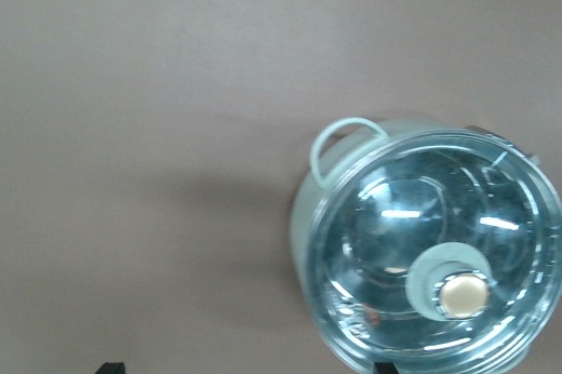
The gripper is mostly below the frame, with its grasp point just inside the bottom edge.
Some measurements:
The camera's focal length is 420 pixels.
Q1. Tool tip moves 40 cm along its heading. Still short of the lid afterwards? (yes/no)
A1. no

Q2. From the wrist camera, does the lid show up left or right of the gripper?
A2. right

